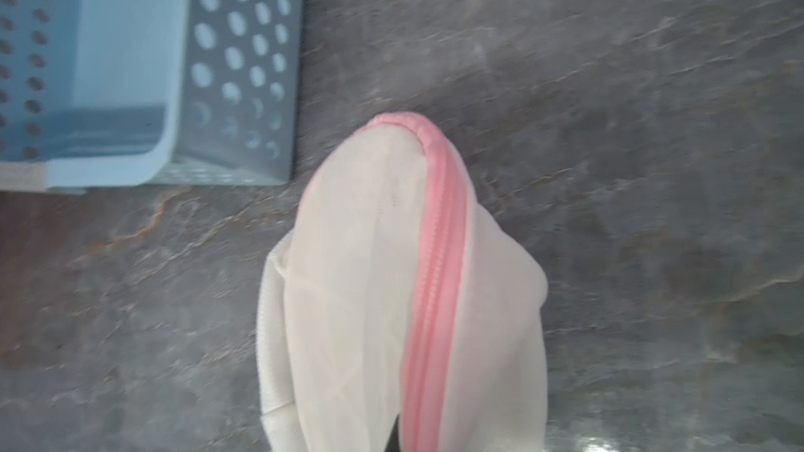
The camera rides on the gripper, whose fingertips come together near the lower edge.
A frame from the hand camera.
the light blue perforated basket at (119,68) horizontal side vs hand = Left.
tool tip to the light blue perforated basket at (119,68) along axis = 8 in.
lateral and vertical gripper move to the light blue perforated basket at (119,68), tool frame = Left: 9 in; up: 3 in.
